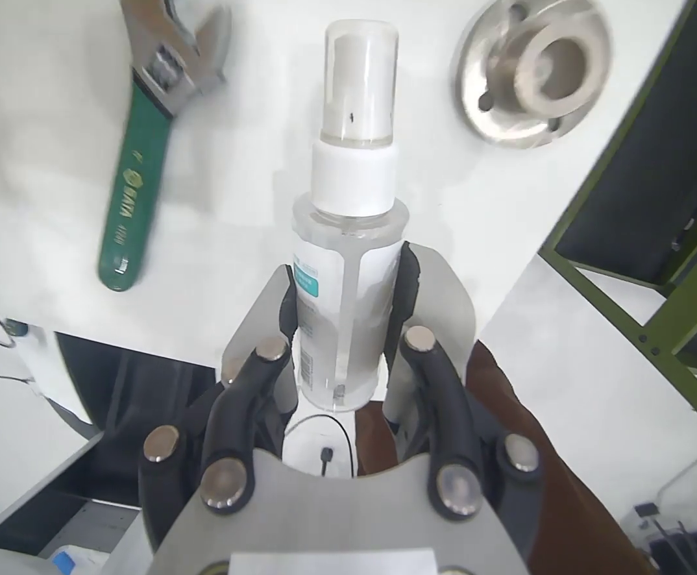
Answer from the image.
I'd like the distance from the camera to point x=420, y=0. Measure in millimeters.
about 101 millimeters
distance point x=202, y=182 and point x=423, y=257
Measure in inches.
about 4.2 inches
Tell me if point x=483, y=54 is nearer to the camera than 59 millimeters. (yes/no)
no
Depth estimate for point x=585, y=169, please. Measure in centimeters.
about 13.0 centimeters
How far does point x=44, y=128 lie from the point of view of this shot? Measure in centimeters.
about 12.9 centimeters
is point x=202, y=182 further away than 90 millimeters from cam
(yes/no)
yes
